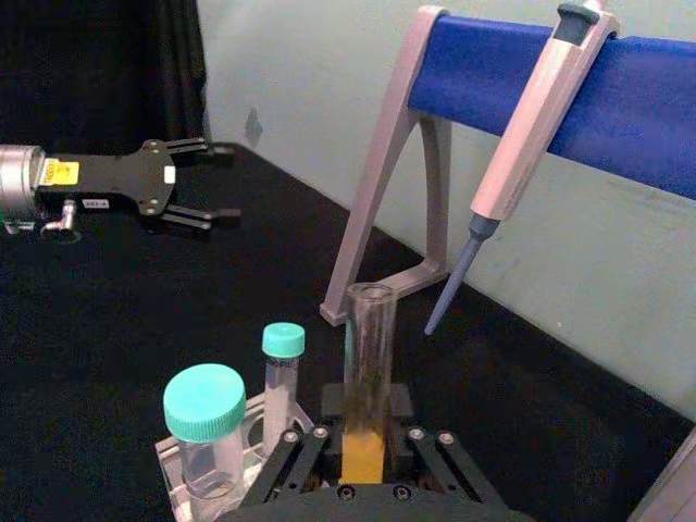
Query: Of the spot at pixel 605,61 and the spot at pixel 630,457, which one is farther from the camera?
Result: The spot at pixel 630,457
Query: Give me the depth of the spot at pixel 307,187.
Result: Roughly 27.6 inches
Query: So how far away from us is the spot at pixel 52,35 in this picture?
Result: Roughly 28.8 inches
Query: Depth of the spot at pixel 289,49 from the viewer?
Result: Roughly 25.4 inches
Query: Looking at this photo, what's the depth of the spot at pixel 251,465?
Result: Roughly 9.1 inches
